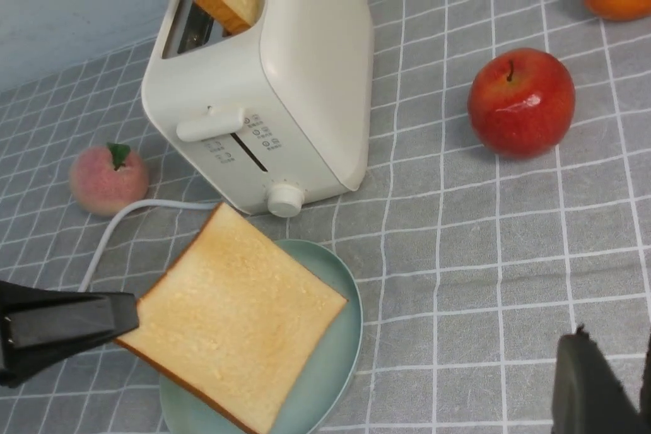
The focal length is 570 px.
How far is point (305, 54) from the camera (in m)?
0.427
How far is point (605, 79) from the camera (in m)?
0.499
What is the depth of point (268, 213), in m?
0.550
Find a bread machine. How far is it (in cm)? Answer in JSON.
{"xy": [257, 95], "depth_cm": 40.8}
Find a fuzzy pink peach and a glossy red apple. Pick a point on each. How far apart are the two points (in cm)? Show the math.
Fuzzy pink peach: pixel (108, 187), depth ≈ 59.3 cm
Glossy red apple: pixel (521, 103), depth ≈ 43.1 cm
Difference across the image ≈ 39.3 cm
Depth difference = 59.3 - 43.1 = 16.2 cm
Straight-line distance = √(difference across the image² + depth difference²) = √(39.3² + 16.2²) = 42.5 cm
